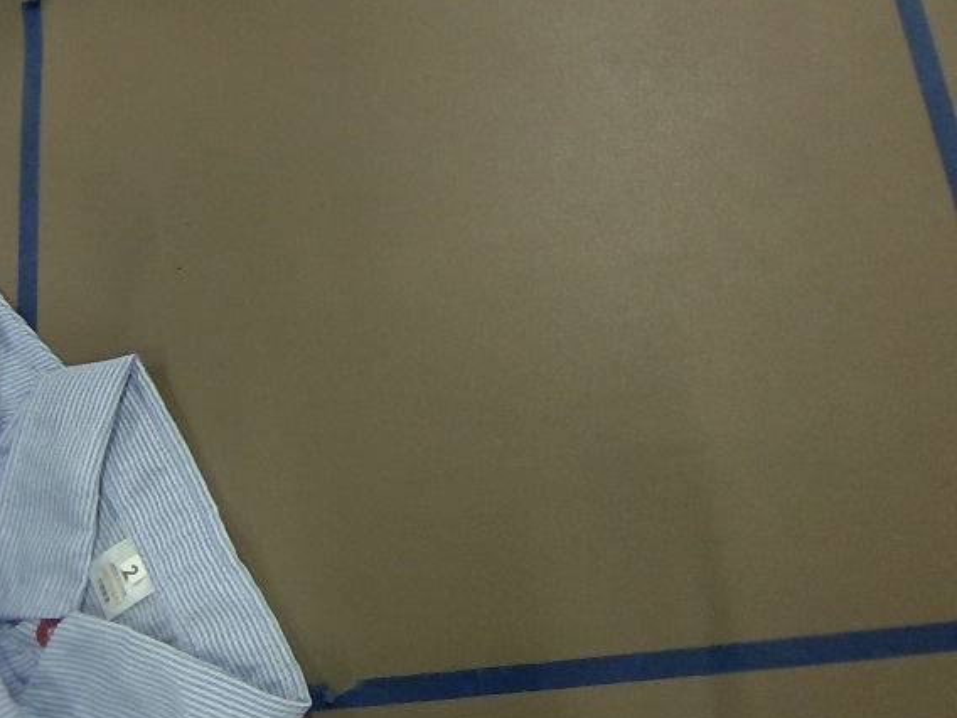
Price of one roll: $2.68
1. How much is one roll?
One roll costs $2.68.
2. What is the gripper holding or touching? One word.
Nothing
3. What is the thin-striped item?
A collared shirt
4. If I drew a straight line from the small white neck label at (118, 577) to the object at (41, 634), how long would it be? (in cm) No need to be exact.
Looks like 4 centimetres.
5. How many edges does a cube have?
A cube has 12 edges.
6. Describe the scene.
A blue-and-white striped collared shirt lies at the lower left, partly out of view, with a white tag inside its collar. The rest of the view is mostly a bare brown surface marked with strips of blue tape.
